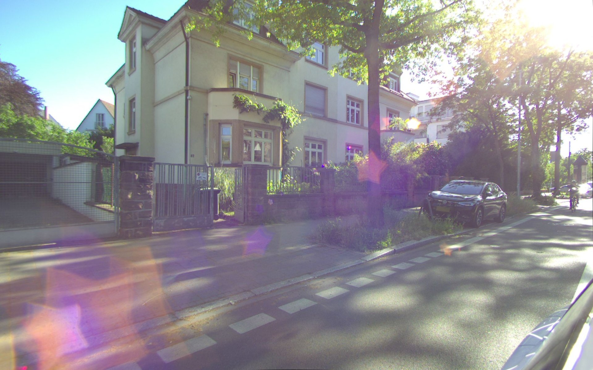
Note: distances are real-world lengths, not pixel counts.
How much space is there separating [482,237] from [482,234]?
2.10 feet

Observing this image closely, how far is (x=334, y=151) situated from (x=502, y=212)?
9.91 m

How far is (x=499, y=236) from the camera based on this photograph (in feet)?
28.2

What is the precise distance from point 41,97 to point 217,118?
40785 millimetres

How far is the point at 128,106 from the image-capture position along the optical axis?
17410mm

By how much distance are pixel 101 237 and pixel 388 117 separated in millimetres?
22232

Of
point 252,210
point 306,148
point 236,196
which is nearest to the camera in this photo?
point 252,210

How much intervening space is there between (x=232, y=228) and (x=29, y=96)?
43.5 metres

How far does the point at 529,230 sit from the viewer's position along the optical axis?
9784 mm

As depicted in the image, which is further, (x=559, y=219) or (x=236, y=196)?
(x=559, y=219)

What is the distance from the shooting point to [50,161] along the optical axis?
747 inches

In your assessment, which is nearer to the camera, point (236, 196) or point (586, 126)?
point (236, 196)

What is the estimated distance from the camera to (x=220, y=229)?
8.18m

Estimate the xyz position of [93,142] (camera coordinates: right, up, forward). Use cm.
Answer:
(-2005, 381, 3091)

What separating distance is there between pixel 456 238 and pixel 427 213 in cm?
159

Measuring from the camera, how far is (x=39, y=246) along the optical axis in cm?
592

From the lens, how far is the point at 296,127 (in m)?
17.4

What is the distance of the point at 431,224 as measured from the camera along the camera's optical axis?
900 cm

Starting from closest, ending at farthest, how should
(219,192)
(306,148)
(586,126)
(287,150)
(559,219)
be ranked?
(219,192) < (559,219) < (287,150) < (306,148) < (586,126)

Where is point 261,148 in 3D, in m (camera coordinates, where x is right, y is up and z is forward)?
(-1.81, 1.88, 18.08)

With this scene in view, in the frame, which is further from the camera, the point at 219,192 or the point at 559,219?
the point at 559,219

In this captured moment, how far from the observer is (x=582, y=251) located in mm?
6811

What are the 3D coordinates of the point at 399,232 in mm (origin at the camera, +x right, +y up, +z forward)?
(2665, -1233, 7613)
